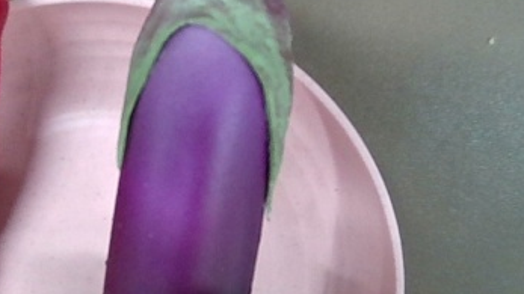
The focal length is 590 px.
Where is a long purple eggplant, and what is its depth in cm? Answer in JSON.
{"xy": [207, 92], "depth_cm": 10.9}
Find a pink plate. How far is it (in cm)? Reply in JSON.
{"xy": [328, 288], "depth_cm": 20.2}
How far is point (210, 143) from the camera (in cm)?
11.0
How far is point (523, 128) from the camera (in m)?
0.208
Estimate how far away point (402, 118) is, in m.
0.206
